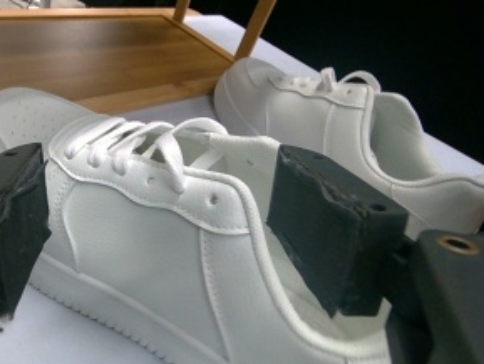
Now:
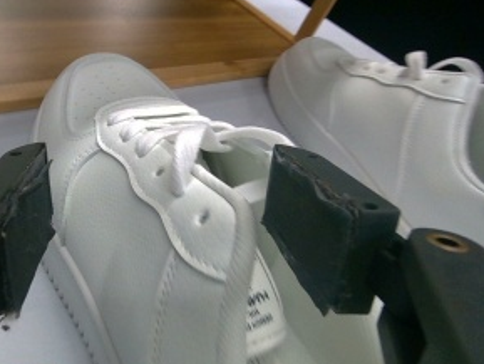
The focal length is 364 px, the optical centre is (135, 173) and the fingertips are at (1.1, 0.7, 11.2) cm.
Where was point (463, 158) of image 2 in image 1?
[369, 154]
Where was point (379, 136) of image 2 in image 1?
[305, 141]
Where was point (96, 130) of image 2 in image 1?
[60, 165]
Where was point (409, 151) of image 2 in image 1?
[329, 152]
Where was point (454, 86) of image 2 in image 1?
[356, 95]
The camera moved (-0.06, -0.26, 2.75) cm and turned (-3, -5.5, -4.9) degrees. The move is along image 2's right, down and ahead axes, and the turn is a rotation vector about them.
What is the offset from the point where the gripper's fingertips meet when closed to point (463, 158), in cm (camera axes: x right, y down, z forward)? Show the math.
In image 1: (369, 154)
Lens distortion: small
Without the rotation = (369, 154) rotated by (3, 5.5, 4.9) degrees = (424, 156)
Parallax in x = 424 - 463 = -39 px
Pixels from centre = 424 - 135 = 289 px
Depth = (focal length * move right - pixels from centre * move ahead) / parallax = (364 * (-0.06) - 289 * 2.75) / (-39) = (-21.84 - 794.75) / (-39) = -816.59 / (-39) = 20.9 cm
Right of the camera ≈ 19.0 cm
Down from the camera ≈ -0.9 cm
From the fingertips = (right, down, depth) - fingertips = (19.0, -0.9, 20.9) - (1.1, 0.7, 11.2) = (17.9, -1.6, 9.7) cm
Between the fingers? no
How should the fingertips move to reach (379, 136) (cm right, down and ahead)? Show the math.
In image 1: (305, 141)
Lens distortion: small
Without the rotation = (305, 141) rotated by (3, 5.5, 4.9) degrees = (354, 137)
Parallax in x = 354 - 379 = -25 px
Pixels from centre = 354 - 135 = 219 px
Depth = (focal length * move right - pixels from centre * move ahead) / parallax = (364 * (-0.06) - 219 * 2.75) / (-25) = (-21.84 - 602.25) / (-25) = -624.09 / (-25) = 25.0 cm
Right of the camera ≈ 16.9 cm
Down from the camera ≈ -2.6 cm
From the fingertips = (right, down, depth) - fingertips = (16.9, -2.6, 25.0) - (1.1, 0.7, 11.2) = (15.8, -3.3, 13.8) cm
Between the fingers? no
